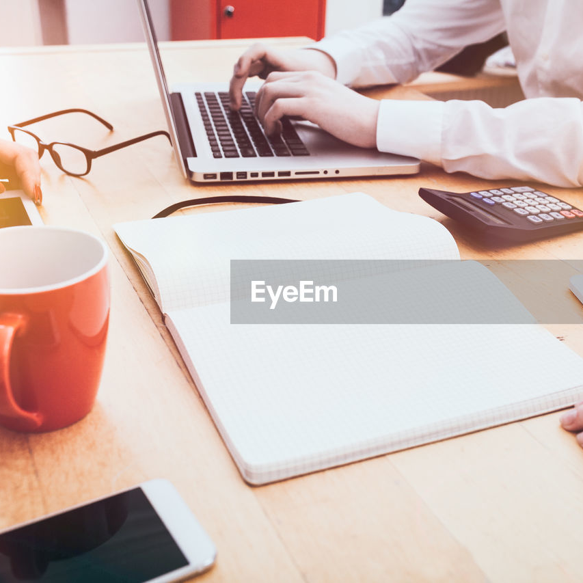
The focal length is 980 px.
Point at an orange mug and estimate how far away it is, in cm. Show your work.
Pixel: (32, 320)
Edge pixels: (14, 227), (49, 429)
Apparent span = sqrt((49 - 14)**2 + (429 - 227)**2) = 205 px
Physical span ~ 10.3 cm
Depth = focal length * physical span / apparent span = 980 * 10.3 / 205 = 49.2 cm
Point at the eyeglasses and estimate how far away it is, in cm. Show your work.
Pixel: (70, 152)
Edge pixels: (14, 141), (169, 139)
Apparent span = sqrt((169 - 14)**2 + (141 - 139)**2) = 155 px
Physical span ~ 13.1 cm
Depth = focal length * physical span / apparent span = 980 * 13.1 / 155 = 82.8 cm
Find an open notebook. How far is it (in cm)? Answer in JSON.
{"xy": [346, 364], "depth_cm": 55.4}
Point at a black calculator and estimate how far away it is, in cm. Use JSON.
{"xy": [508, 212], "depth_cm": 72.9}
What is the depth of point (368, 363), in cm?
55.7
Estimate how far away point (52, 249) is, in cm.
51.4
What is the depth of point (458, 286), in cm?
63.2
